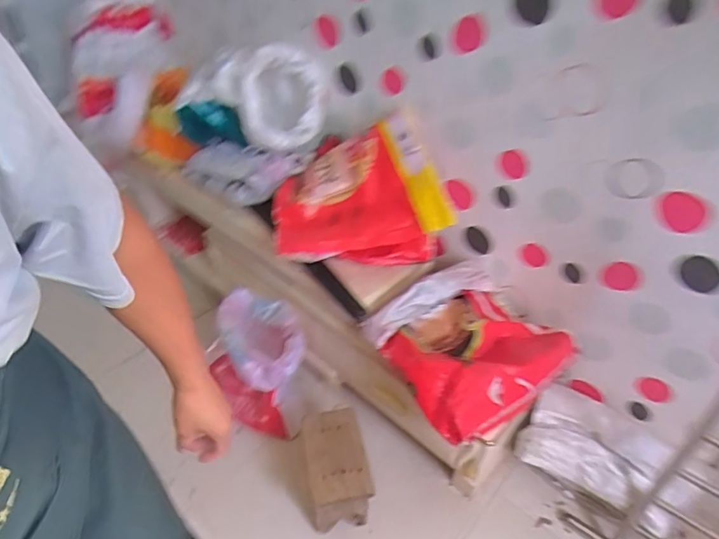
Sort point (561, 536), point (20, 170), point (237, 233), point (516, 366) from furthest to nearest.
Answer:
1. point (237, 233)
2. point (561, 536)
3. point (516, 366)
4. point (20, 170)

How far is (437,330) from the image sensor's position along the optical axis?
128.9 cm

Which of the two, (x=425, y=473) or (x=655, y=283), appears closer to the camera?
(x=655, y=283)

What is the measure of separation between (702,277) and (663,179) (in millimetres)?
244

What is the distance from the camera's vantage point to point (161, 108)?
5.505 ft

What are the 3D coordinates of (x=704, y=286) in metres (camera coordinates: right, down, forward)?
(0.763, 0.039, 1.093)

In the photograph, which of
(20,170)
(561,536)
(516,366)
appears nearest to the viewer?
(20,170)

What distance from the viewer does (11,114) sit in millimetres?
233

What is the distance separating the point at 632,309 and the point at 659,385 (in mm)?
218

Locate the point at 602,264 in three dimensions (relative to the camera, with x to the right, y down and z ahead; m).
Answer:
(0.603, -0.012, 1.227)

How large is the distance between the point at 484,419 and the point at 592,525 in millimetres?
494

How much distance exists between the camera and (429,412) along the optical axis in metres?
1.163

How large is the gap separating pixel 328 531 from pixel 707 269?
1.086 metres

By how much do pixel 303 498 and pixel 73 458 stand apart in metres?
0.902

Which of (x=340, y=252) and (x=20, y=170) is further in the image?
(x=340, y=252)

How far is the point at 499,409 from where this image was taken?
112.0 cm

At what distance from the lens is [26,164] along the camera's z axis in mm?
242

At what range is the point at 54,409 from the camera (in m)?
0.493

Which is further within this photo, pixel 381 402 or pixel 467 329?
pixel 381 402

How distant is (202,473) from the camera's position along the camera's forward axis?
131.1cm

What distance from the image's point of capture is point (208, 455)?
0.673 meters

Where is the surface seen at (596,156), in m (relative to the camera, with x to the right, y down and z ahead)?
(0.626, -0.298, 1.308)

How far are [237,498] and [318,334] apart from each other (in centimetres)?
49.2
